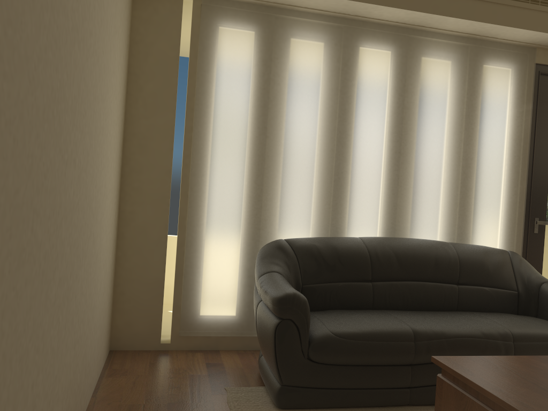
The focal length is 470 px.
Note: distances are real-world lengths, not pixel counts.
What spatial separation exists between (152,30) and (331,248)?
6.58 feet

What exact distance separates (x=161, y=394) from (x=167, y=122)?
1.83 m

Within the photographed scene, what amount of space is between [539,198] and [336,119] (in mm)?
1973

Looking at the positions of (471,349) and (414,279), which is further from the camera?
(414,279)

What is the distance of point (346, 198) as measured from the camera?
3.71 metres

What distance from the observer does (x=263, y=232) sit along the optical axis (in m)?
3.57

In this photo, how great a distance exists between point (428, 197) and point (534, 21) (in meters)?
1.58

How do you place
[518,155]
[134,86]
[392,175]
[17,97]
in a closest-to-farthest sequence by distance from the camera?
1. [17,97]
2. [134,86]
3. [392,175]
4. [518,155]

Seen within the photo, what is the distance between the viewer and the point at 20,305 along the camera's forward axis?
1.20 m

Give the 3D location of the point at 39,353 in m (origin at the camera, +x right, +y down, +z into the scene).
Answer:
(-0.70, 0.44, 1.42)

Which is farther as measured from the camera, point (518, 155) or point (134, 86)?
point (518, 155)

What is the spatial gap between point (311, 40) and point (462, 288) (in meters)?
2.16

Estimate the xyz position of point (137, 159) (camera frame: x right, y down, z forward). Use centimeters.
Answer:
(-97, -33, 339)

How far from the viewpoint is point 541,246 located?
4.14m

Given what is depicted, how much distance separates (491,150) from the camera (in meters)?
3.97

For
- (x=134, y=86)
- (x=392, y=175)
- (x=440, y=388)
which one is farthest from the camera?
(x=392, y=175)

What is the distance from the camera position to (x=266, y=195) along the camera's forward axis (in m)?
3.57

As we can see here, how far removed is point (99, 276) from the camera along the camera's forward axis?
2595 mm

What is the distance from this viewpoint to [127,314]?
134 inches

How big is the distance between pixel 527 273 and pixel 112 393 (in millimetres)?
3054

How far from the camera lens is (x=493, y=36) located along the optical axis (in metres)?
3.87

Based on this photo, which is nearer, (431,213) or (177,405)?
(177,405)

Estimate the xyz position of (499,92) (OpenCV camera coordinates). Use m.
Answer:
(1.88, -0.94, 3.97)
